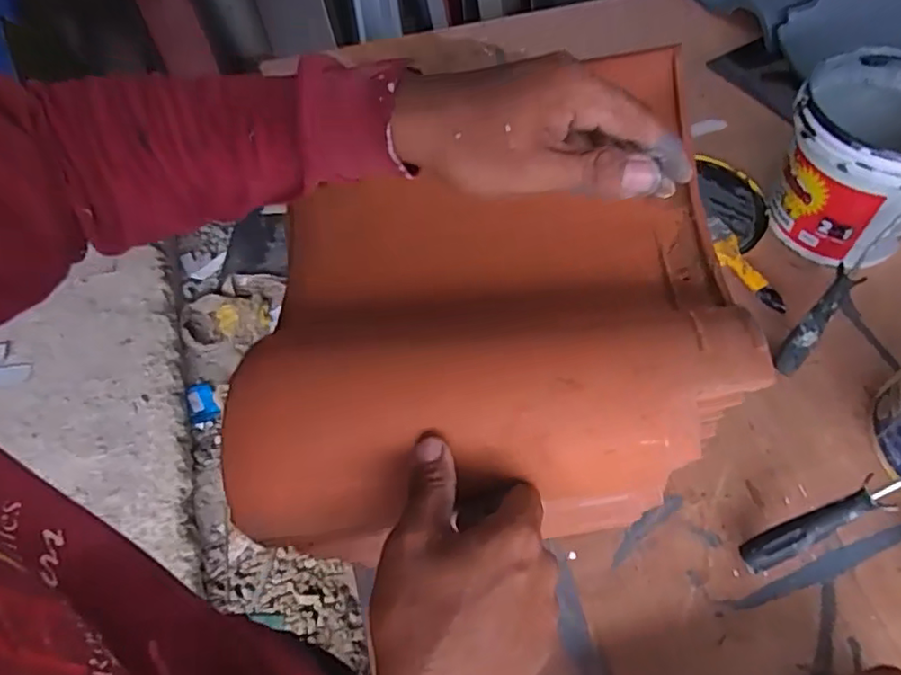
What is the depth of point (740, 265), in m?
0.714
